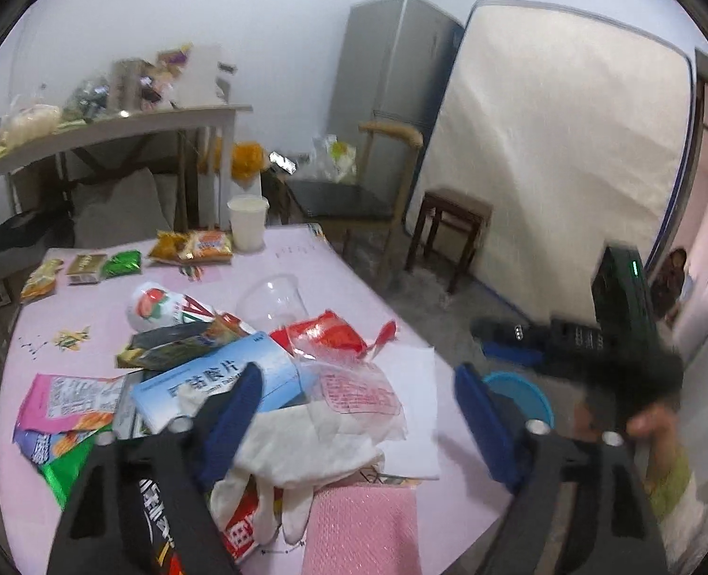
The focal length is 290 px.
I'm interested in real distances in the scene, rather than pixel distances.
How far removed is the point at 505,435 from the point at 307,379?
16.3cm

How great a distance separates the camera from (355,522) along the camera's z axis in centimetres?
15.6

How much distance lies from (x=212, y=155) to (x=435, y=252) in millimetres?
1368

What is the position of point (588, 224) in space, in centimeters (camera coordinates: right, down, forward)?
(111.4, -30.9, 101.8)

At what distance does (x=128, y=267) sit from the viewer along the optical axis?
1.208 feet

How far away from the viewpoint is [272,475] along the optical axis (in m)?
0.145

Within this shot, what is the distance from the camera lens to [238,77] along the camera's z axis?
1.430 metres

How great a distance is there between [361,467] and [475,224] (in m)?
1.207

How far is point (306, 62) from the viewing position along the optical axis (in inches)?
61.87

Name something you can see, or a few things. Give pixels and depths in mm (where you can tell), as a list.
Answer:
- stool (454, 222): 1301 mm
- clear printed bag (360, 391)
- cluttered side table (119, 123)
- white glove (299, 443): 170 mm
- paper cup (248, 222): 461 mm
- blue box (214, 382): 179 mm

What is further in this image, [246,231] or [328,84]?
[328,84]

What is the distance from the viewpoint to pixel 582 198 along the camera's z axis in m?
1.014

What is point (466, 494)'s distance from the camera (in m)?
0.207

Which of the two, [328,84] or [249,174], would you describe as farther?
[328,84]

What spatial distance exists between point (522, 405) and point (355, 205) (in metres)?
0.861

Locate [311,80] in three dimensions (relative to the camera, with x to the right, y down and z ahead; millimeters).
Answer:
(-306, -1490, 1682)

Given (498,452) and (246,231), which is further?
(246,231)

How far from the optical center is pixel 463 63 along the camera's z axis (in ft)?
4.291
